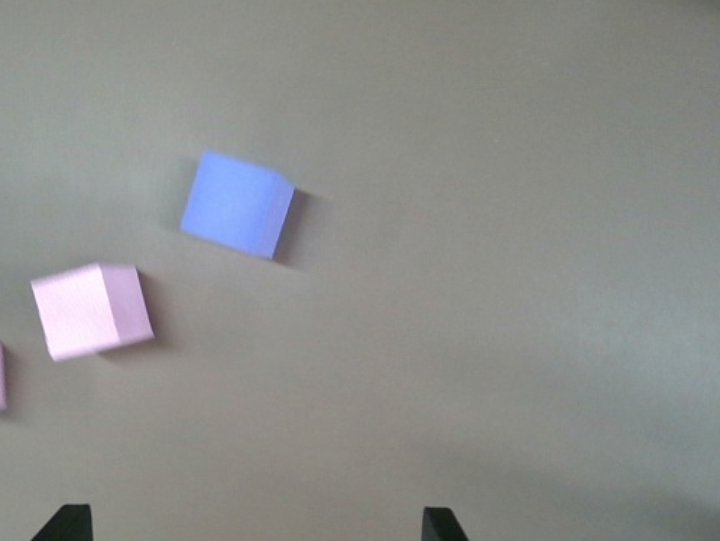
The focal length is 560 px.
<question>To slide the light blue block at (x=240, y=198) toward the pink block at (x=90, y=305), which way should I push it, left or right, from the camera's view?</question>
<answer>left</answer>
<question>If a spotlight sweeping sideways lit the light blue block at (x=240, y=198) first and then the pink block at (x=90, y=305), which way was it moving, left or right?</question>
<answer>left</answer>
